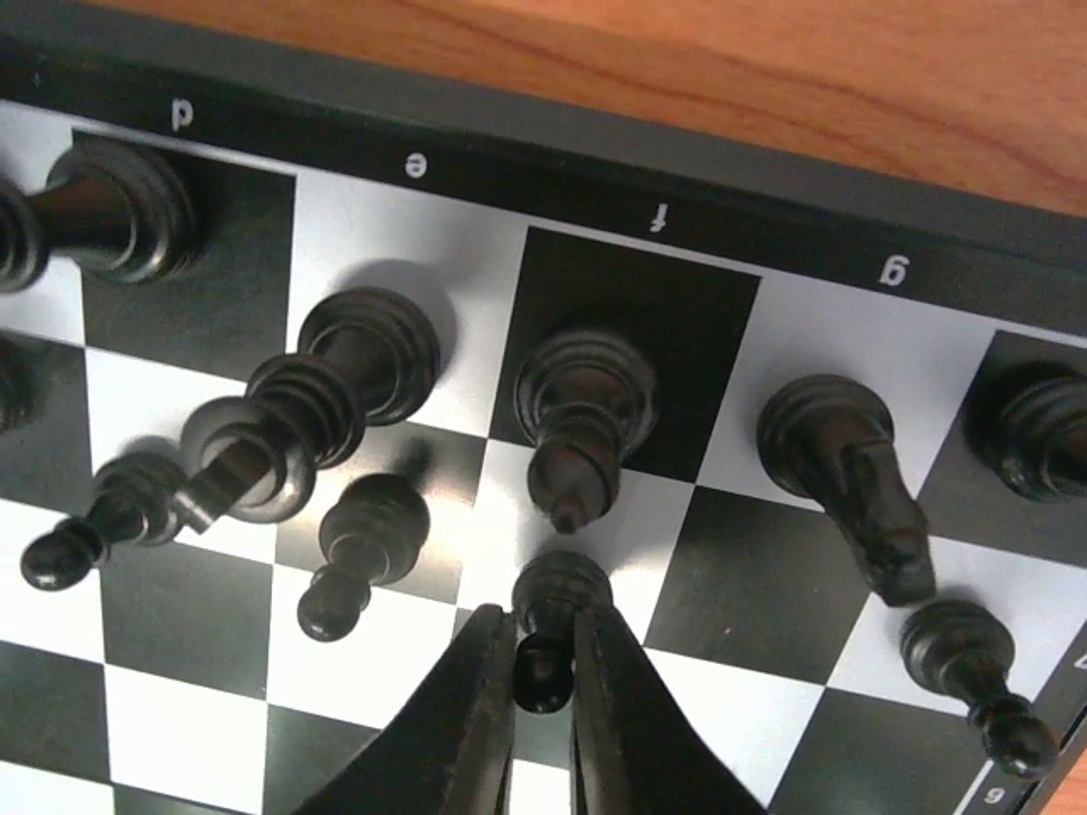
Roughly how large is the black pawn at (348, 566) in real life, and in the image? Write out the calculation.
Physical size ≈ 2.6 cm
Endpoints: (301, 627), (411, 487)
Size in the image = √((411 − 301)² + (627 − 487)²) = 178 px
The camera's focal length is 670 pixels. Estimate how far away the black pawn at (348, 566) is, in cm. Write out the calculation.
Distance from the camera = focal length × physical size / size in the image = 670 × 2.6 / 178 = 9.8 cm
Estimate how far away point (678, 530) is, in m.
0.102
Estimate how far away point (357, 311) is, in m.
0.086
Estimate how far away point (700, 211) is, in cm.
8.5
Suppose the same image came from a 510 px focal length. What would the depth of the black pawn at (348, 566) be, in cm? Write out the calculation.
Distance from the camera = focal length × physical size / size in the image = 510 × 2.6 / 178 = 7.4 cm
